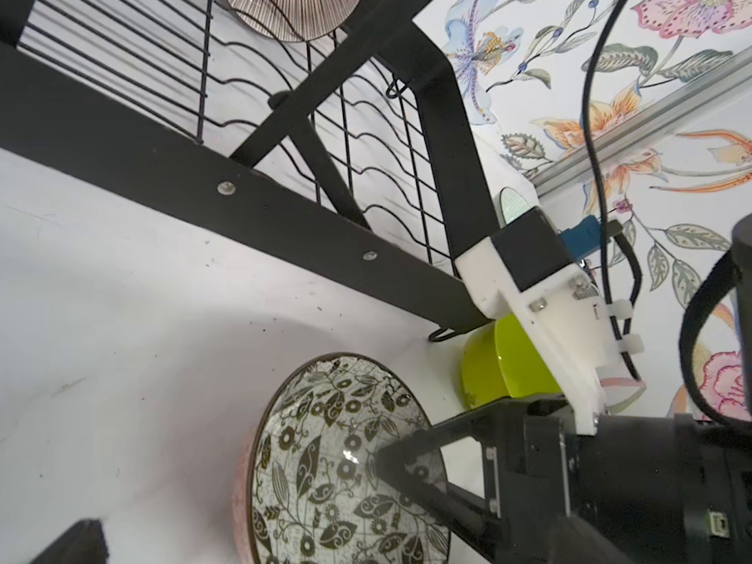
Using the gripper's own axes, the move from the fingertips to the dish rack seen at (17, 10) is 9.9 cm left, 9.5 cm up and 11.0 cm forward.
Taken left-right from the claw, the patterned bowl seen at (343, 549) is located 0.9 cm right.
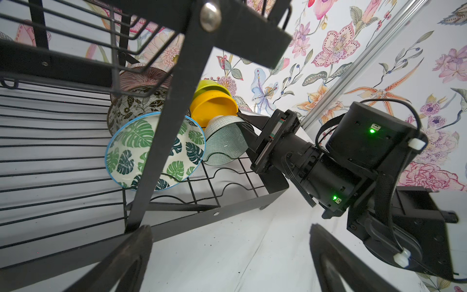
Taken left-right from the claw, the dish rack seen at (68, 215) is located 18.6 cm left.
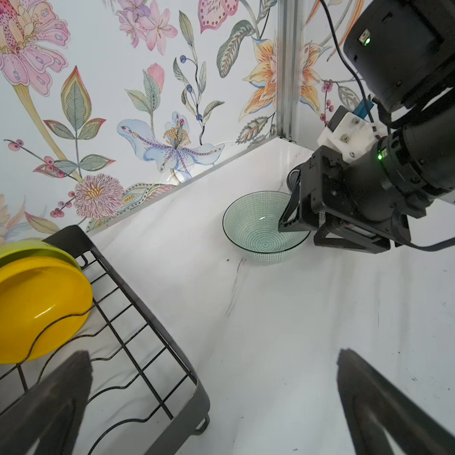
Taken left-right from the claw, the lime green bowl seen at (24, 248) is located 19.7 cm left.
